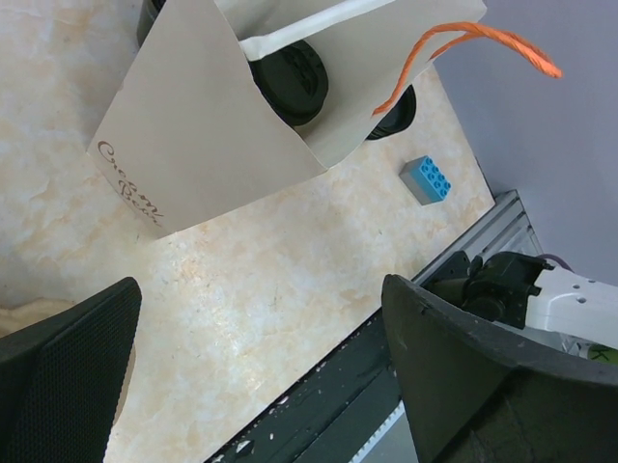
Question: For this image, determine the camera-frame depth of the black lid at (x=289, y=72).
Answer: 39.0 centimetres.

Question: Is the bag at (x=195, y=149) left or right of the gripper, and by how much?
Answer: Left by 4.1 centimetres.

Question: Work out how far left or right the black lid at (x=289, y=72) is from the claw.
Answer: Right by 2.6 centimetres.

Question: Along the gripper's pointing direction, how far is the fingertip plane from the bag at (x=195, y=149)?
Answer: 12.8 centimetres.

